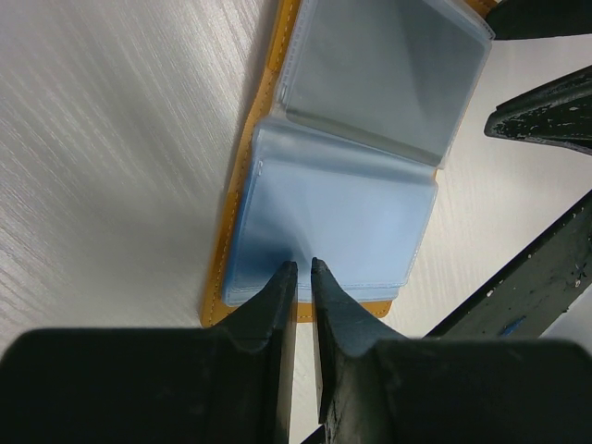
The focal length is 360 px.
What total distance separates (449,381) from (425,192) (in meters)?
0.149

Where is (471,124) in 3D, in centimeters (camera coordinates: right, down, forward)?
(8.6, -5.0, 18.1)

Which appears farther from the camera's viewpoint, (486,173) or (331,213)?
(486,173)

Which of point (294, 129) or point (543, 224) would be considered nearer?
point (294, 129)

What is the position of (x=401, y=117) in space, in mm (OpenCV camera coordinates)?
(41, -43, 145)

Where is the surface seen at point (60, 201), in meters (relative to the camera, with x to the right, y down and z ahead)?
(-0.070, -0.006, 0.105)

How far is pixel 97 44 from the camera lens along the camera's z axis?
0.095 m

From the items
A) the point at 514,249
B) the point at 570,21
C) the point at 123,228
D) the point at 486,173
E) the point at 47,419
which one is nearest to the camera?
the point at 47,419

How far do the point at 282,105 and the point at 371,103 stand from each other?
3.6cm

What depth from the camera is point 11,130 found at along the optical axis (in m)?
0.093

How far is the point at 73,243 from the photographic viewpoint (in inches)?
4.36

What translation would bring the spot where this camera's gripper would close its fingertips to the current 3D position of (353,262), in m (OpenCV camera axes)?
(0.023, -0.001, 0.017)

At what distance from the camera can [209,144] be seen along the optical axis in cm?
12.0

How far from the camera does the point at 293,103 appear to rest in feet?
0.398

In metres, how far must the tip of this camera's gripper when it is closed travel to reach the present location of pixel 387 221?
0.046

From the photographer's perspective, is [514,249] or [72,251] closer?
[72,251]

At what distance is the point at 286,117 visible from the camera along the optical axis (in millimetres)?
123

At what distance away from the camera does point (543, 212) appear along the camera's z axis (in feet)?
0.848

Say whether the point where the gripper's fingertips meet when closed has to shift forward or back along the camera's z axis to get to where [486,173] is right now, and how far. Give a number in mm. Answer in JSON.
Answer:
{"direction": "forward", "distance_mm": 55}

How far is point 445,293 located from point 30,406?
23.7 cm

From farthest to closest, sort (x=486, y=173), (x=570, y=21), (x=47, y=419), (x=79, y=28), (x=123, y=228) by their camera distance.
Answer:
1. (x=486, y=173)
2. (x=570, y=21)
3. (x=123, y=228)
4. (x=79, y=28)
5. (x=47, y=419)

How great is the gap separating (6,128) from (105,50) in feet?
0.106

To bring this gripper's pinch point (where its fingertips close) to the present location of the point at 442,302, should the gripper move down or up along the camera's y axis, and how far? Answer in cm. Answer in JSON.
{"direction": "down", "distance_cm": 3.3}

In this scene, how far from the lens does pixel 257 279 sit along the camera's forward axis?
0.144 metres

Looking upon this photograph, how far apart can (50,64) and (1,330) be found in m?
0.081

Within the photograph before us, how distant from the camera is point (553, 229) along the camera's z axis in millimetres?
278

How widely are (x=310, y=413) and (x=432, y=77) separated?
0.622 ft
